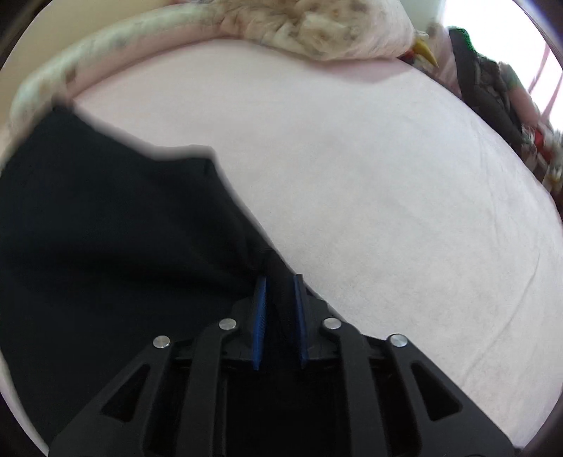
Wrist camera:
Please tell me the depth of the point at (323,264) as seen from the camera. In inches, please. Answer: Maybe 6.2in.
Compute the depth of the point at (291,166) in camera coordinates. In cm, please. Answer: It's 20.8cm away.
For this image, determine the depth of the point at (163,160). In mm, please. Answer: The depth is 149mm.
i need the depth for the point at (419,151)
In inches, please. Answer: Close to 10.9in.
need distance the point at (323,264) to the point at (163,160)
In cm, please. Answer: Approximately 14.9cm.
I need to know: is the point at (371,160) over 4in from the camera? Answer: yep
